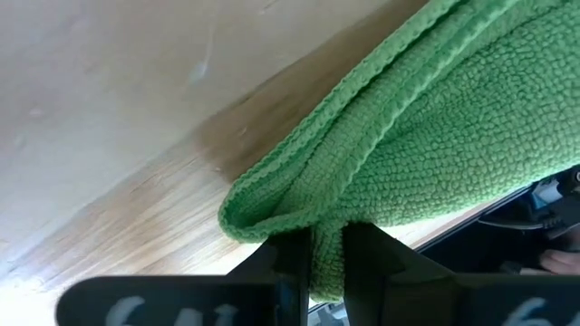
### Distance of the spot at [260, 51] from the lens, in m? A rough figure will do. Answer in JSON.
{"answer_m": 0.07}

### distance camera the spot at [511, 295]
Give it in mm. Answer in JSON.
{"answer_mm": 34}

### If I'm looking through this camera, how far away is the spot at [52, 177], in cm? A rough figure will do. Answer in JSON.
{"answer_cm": 7}

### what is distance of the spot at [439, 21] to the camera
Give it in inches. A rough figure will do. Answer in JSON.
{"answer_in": 3}

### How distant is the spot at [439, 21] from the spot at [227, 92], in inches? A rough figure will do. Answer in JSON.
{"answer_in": 2}

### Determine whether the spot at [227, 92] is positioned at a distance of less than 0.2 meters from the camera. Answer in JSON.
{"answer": true}

